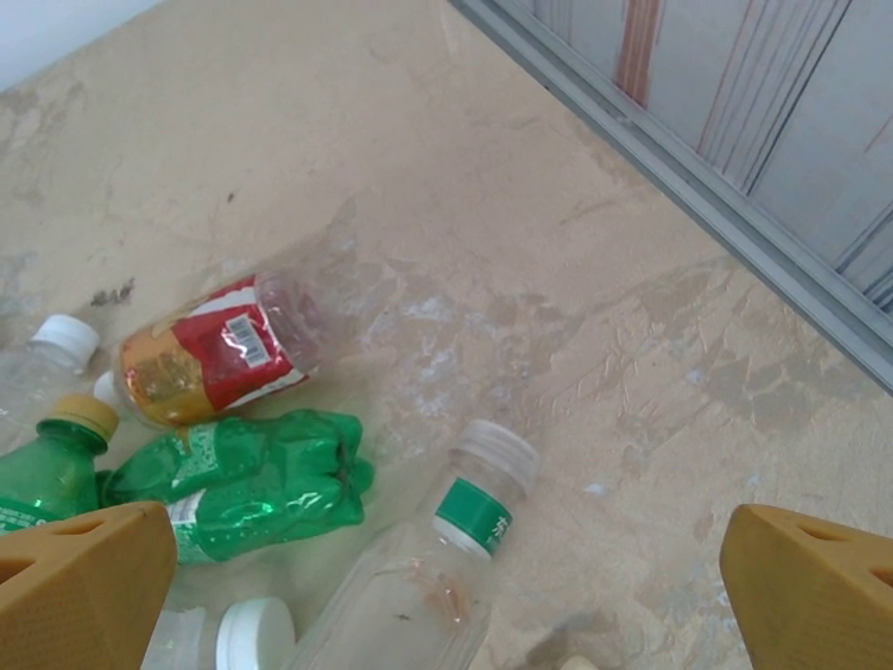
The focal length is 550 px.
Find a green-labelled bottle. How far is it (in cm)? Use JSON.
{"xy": [243, 485], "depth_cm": 24.6}
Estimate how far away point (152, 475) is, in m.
0.274
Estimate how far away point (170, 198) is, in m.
0.387
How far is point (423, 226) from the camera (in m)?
0.340
